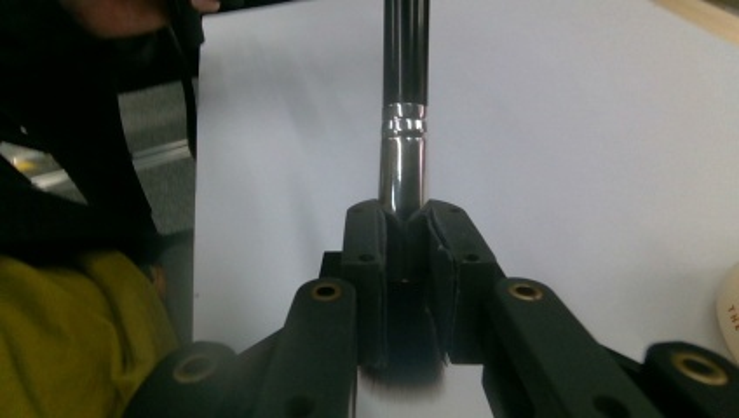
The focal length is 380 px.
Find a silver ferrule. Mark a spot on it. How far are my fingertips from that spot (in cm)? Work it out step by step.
Where the fingertips would meet: pixel (398, 229), depth ≈ 11.2 cm
Silver ferrule: pixel (403, 115), depth ≈ 8.2 cm
Forward = object depth - fingertip depth = 8.2 - 11.2 = -3.0 cm
Right of the fingertips ≈ -0.1 cm
Down from the fingertips ≈ -2.6 cm
Distance = √(forward² + right² + down²) = √((-3.0)² + (-0.1)² + (-2.6)²) = 4.0 cm
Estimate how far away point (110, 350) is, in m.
0.273
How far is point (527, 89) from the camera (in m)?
0.336
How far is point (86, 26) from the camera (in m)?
0.316
